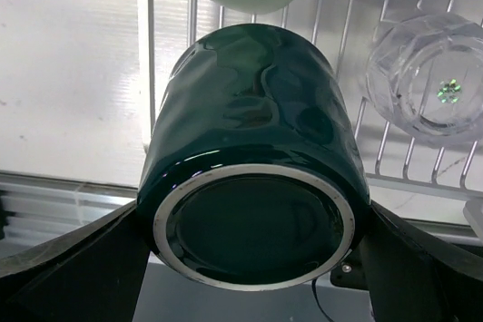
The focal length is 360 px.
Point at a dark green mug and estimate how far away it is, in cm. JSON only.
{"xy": [253, 198], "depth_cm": 11.3}
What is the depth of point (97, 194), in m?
0.410
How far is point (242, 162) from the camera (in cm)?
10.1
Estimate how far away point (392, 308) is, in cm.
10.5
